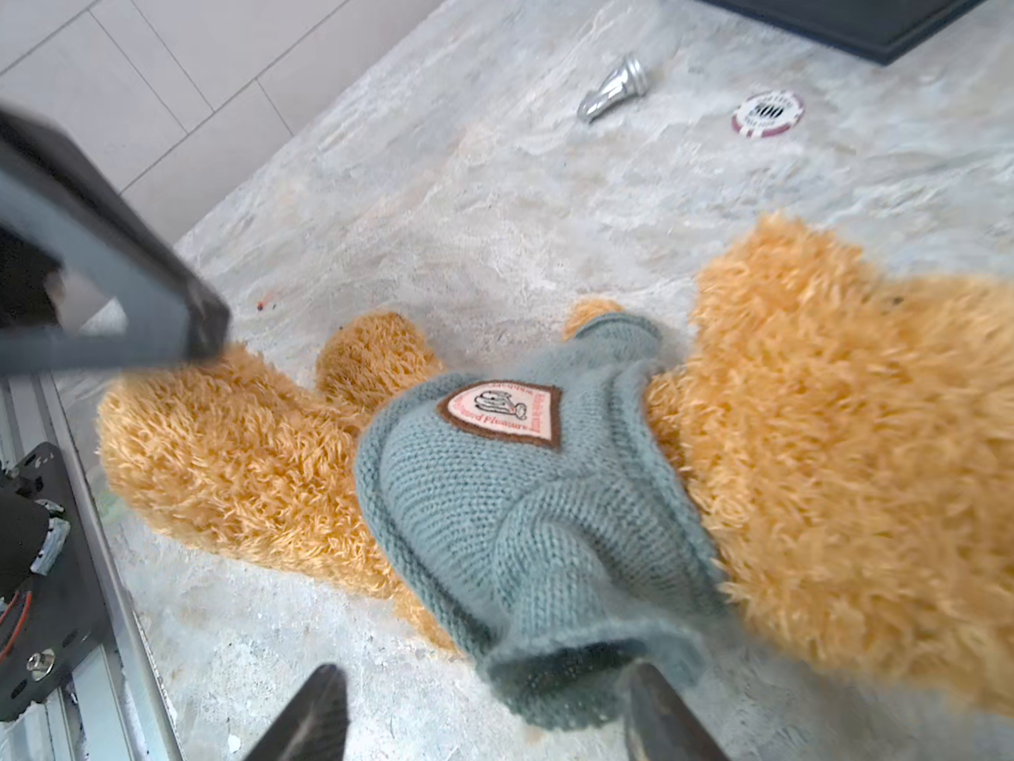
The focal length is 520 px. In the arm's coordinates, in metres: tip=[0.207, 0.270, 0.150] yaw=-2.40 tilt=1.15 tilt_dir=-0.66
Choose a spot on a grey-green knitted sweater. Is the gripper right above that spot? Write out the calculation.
Grey-green knitted sweater: at (531, 491)
Going straight down, the gripper lands at: (522, 723)
Error right in the image ≈ 0.009 m
Error up in the image ≈ 0.046 m
Image right, in the arm's axes = (cos(yaw), sin(yaw)) = (cos(-2.40), sin(-2.40)) = (-0.737, -0.675)
Image up, in the arm's axes = (-sin(yaw), cos(yaw)) = (0.675, -0.737)
Move = error right * image right + error up * image up = 0.009 * (-0.737, -0.675) + 0.046 * (0.675, -0.737) = (0.024, -0.040) m
Goal = tip + move = (0.207, 0.270) + (0.024, -0.040) = (0.231, 0.230) m
Distance to move = sqrt(0.024^2 + (-0.040)^2) = 0.047 m
Lined up (within 0.02 m)? 0.047 >= 0.02, so no
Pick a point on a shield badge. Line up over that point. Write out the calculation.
Shield badge: at (502, 411)
Going straight down, the gripper lands at: (522, 723)
Error right in the image ≈ 0.002 m
Error up in the image ≈ 0.072 m
Image right, in the arm's axes = (cos(yaw), sin(yaw)) = (cos(-2.40), sin(-2.40)) = (-0.737, -0.675)
Image up, in the arm's axes = (-sin(yaw), cos(yaw)) = (0.675, -0.737)
Move = error right * image right + error up * image up = 0.002 * (-0.737, -0.675) + 0.072 * (0.675, -0.737) = (0.047, -0.054) m
Goal = tip + move = (0.207, 0.270) + (0.047, -0.054) = (0.254, 0.216) m
Distance to move = sqrt(0.047^2 + (-0.054)^2) = 0.072 m
Lined up already (within 0.02 m)? 0.072 >= 0.02, so no
